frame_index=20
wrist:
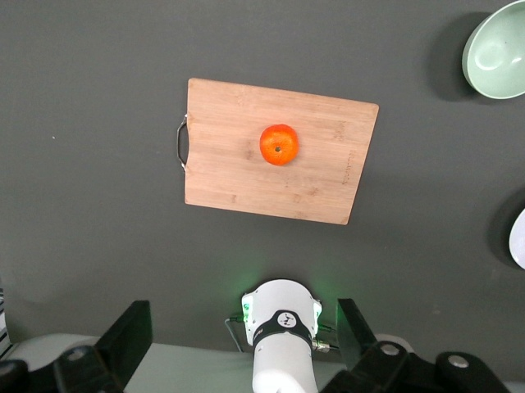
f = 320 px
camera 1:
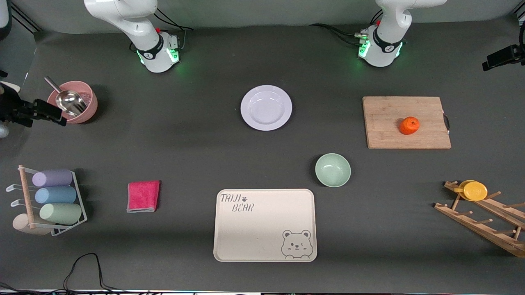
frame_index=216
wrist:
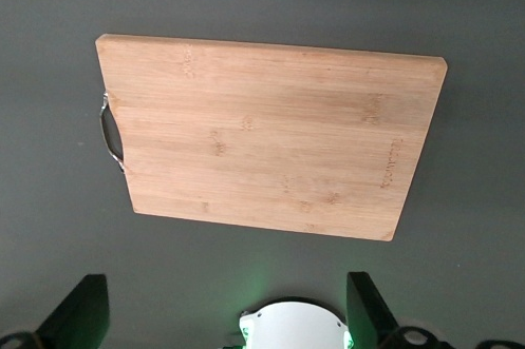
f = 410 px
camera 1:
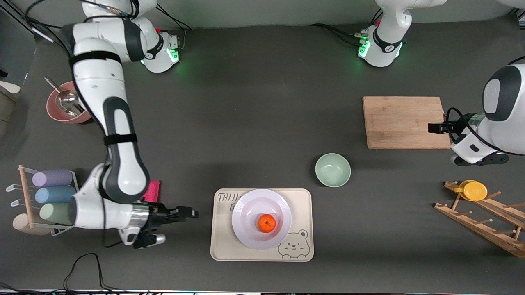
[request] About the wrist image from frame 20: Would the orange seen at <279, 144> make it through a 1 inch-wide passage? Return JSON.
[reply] {"result": false}
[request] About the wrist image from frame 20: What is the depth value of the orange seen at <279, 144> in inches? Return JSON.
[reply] {"result_in": 20.6}
